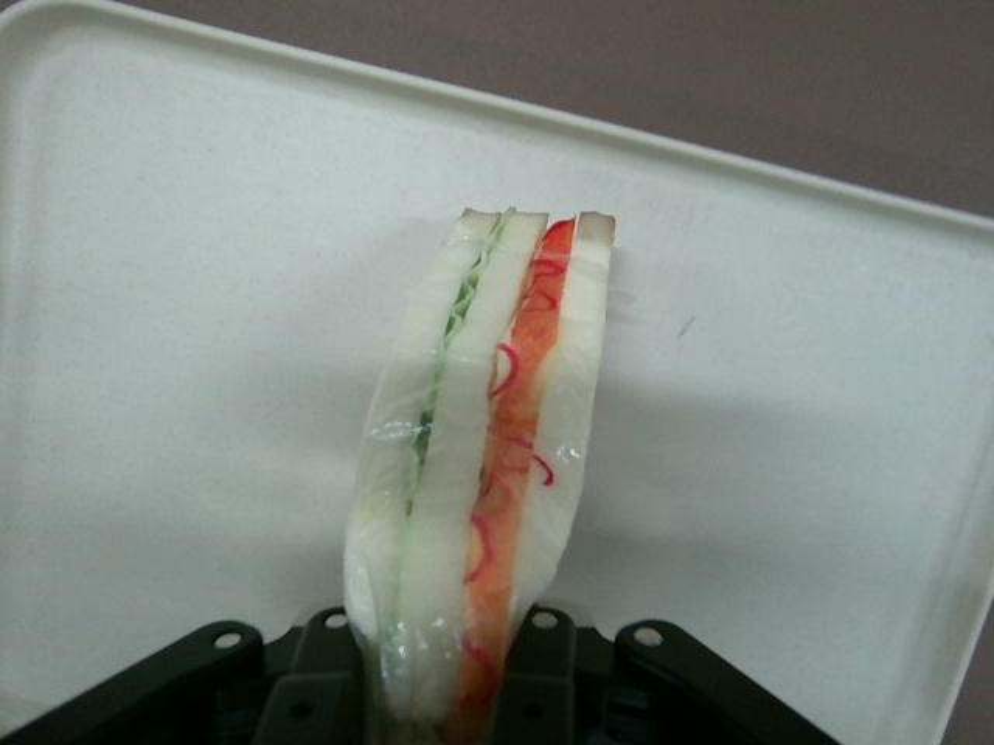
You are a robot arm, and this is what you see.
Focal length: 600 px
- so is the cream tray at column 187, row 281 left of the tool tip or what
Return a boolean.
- True
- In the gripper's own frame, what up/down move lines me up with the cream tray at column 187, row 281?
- Up: 0.078m
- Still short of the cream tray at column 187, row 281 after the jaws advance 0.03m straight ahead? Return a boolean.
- True
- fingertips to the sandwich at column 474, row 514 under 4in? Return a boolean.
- True
